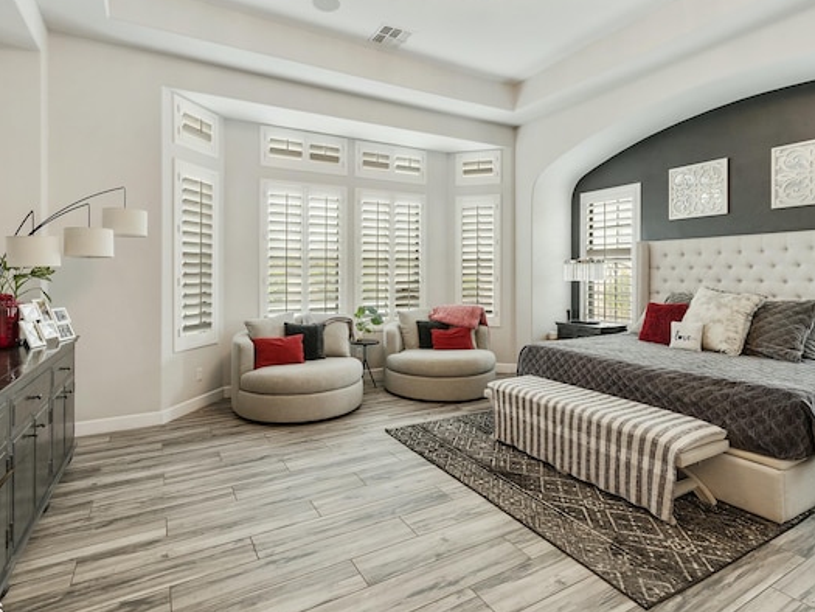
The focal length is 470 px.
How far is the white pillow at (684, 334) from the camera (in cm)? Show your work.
Edge pixels: (670, 336), (702, 336)
Actual size ≈ 26.0 cm
Size in pixels = 702 − 670 = 32 px
Distance = focal length × actual size / size in pixels = 470 × 26.0 / 32 = 381.9 cm
